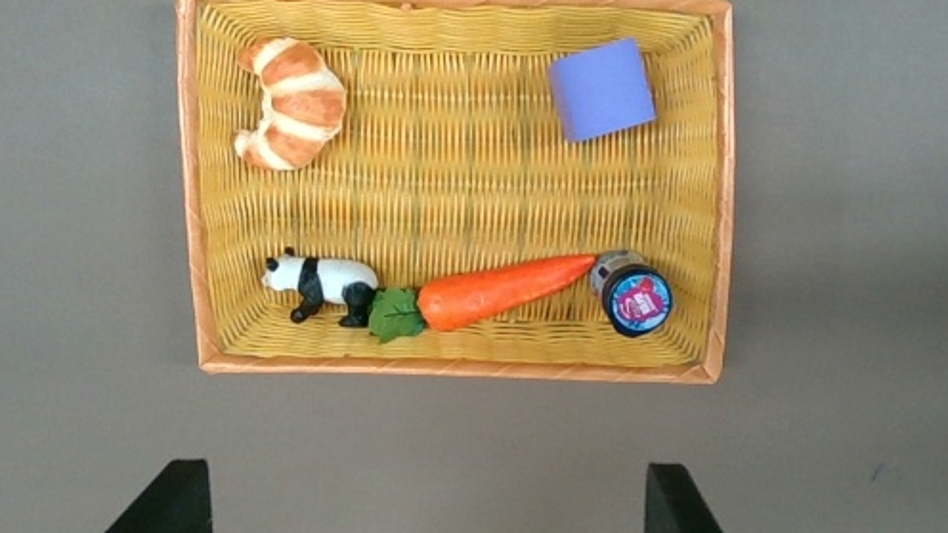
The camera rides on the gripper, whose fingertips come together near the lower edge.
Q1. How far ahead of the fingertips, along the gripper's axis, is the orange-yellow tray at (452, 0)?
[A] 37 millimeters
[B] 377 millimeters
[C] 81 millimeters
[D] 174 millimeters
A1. B

